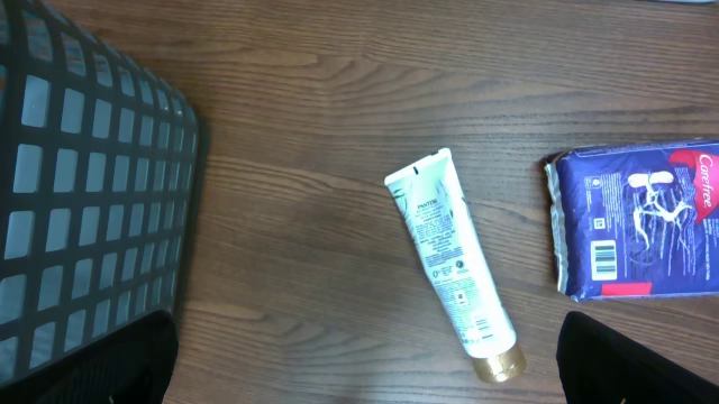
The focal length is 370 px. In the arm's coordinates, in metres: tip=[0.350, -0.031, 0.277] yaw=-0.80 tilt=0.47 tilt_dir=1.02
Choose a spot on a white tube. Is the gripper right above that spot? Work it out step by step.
White tube: at (425, 189)
Where the gripper would land: (394, 235)
Error right in the image ≈ 0.029 m
Error up in the image ≈ 0.047 m
Image right, in the arm's axes = (cos(yaw), sin(yaw)) = (cos(-0.80), sin(-0.80)) = (0.697, -0.717)
Image up, in the arm's axes = (-sin(yaw), cos(yaw)) = (0.717, 0.697)
Move = error right × image right + error up × image up = 0.029 × (0.697, -0.717) + 0.047 × (0.717, 0.697) = (0.054, 0.012) m
Target = tip + move = (0.350, -0.031) + (0.054, 0.012) = (0.404, -0.019) m
Distance to move = √(0.054² + 0.012²) = 0.055 m
Lined up (within 0.02 m)? 0.055 ≥ 0.02, so no
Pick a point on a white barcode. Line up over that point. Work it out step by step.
White barcode: at (602, 246)
Where the gripper would land: (394, 235)
Error right in the image ≈ 0.173 m
Error up in the image ≈ 0.000 m
Image right, in the arm's axes = (cos(yaw), sin(yaw)) = (cos(-0.80), sin(-0.80)) = (0.697, -0.717)
Image up, in the arm's axes = (-sin(yaw), cos(yaw)) = (0.717, 0.697)
Move = error right × image right + error up × image up = 0.173 × (0.697, -0.717) + 0.000 × (0.717, 0.697) = (0.121, -0.124) m
Target = tip + move = (0.350, -0.031) + (0.121, -0.124) = (0.471, -0.155) m
Distance to move = √(0.121² + (-0.124)²) = 0.173 m
Lined up before the move (within 0.02 m)? 0.173 ≥ 0.02, so no
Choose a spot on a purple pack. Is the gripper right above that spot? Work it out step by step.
Purple pack: at (635, 192)
Where the gripper would land: (394, 235)
Error right in the image ≈ 0.195 m
Error up in the image ≈ 0.045 m
Image right, in the arm's axes = (cos(yaw), sin(yaw)) = (cos(-0.80), sin(-0.80)) = (0.697, -0.717)
Image up, in the arm's axes = (-sin(yaw), cos(yaw)) = (0.717, 0.697)
Move = error right × image right + error up × image up = 0.195 × (0.697, -0.717) + 0.045 × (0.717, 0.697) = (0.168, -0.108) m
Target = tip + move = (0.350, -0.031) + (0.168, -0.108) = (0.518, -0.139) m
Distance to move = √(0.168² + (-0.108)²) = 0.200 m
Lined up (within 0.02 m)? 0.200 ≥ 0.02, so no
